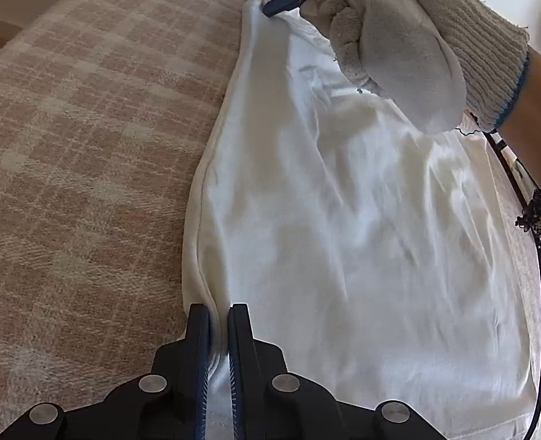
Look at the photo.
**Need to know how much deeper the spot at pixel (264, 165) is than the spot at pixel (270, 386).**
10.5 centimeters

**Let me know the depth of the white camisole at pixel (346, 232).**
19.5 centimeters

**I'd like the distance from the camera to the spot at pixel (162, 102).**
18.5 centimeters

